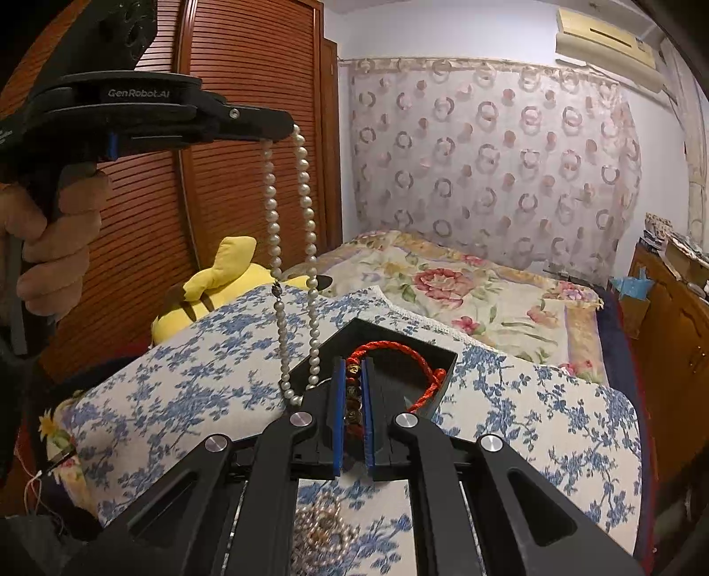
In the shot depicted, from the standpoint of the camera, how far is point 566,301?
913 mm

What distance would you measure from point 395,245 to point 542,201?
3.878 feet

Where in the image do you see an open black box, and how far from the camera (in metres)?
(448, 359), 0.266 metres

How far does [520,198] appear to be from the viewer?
1572 mm

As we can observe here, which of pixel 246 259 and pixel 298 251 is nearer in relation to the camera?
pixel 246 259

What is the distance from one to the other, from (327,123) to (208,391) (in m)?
1.329

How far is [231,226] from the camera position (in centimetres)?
92.1

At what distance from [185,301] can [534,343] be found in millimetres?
1031

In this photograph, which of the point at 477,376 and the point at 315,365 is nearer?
the point at 315,365

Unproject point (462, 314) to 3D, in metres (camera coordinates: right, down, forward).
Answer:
(0.383, 0.054, 0.903)

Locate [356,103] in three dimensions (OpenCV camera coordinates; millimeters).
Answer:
(31, -1611, 1841)

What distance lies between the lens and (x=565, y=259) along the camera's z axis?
1541 mm

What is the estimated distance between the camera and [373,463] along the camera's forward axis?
0.061 meters

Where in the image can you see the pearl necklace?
(306, 213)

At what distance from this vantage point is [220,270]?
0.642 meters

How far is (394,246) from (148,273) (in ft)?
3.639

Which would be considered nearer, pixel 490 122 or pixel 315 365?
pixel 315 365

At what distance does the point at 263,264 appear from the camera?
3.667ft

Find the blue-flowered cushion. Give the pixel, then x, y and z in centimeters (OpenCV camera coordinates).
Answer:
(532, 421), at (19.8, 13.6, 23.2)

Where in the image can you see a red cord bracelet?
[399,350]

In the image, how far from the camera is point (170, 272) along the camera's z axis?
77.9 cm
